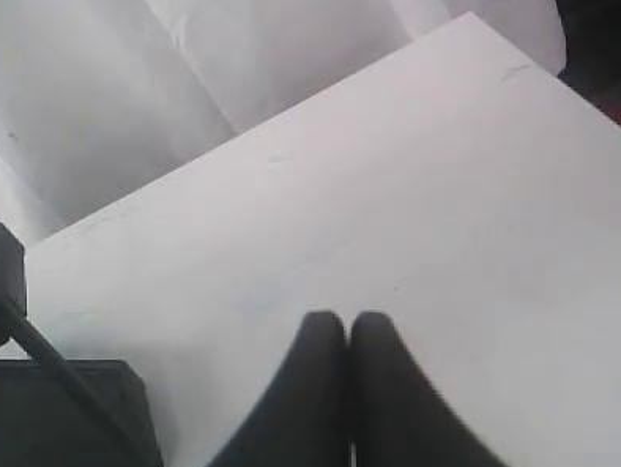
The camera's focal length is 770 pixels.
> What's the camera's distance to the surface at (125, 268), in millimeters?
Approx. 760 millimeters.
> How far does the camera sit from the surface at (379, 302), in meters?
Approx. 0.582 meters.
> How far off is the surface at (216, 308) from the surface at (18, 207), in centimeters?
Approx. 32.1 centimeters.
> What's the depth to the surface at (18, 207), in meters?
Approx. 0.853 meters.
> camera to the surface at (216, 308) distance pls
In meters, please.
Approx. 0.658 meters.
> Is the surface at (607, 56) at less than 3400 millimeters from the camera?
Yes.
